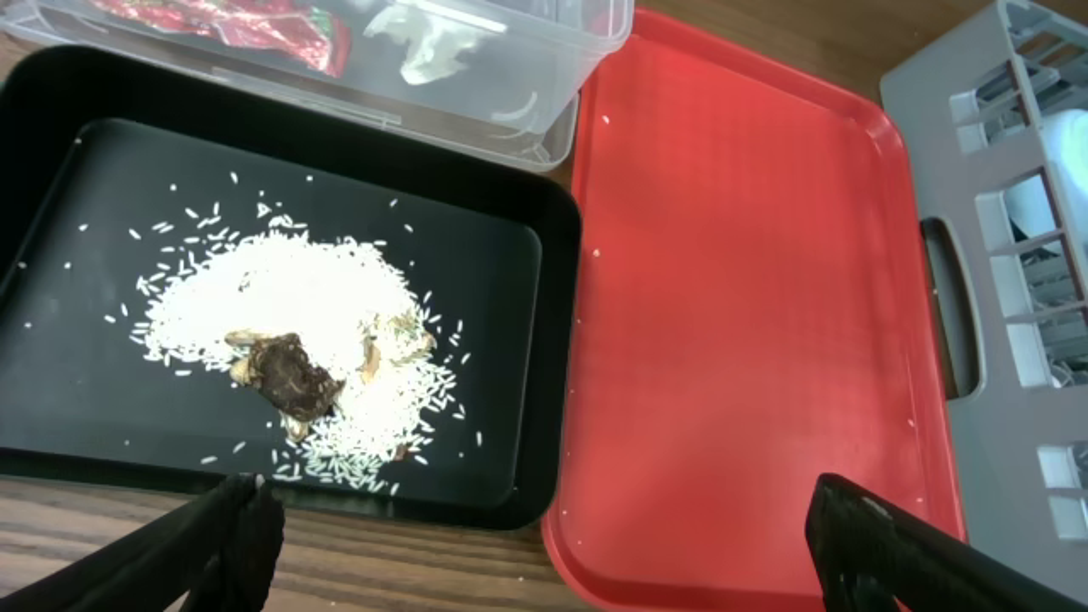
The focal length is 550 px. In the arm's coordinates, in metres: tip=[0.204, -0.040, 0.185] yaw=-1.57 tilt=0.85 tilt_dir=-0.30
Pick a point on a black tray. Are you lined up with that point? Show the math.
Black tray: pixel (102, 170)
Going straight down, the gripper lands at: (415, 502)
Offset right in the image ~ -0.165 m
Offset up in the image ~ 0.152 m
Image right, in the arm's axes = (cos(yaw), sin(yaw)) = (cos(-1.57), sin(-1.57)) = (0.001, -1.000)
Image up, in the arm's axes = (-sin(yaw), cos(yaw)) = (1.000, 0.001)
Move = offset right * image right + offset up * image up = -0.165 * (0.001, -1.000) + 0.152 * (1.000, 0.001) = (0.152, 0.165) m
New position = tip + move = (0.204, -0.040) + (0.152, 0.165) = (0.356, 0.125) m
Length of the move = sqrt(0.152**2 + 0.165**2) = 0.224 m
Lined up (within 0.02 m)? 0.224 >= 0.02, so no
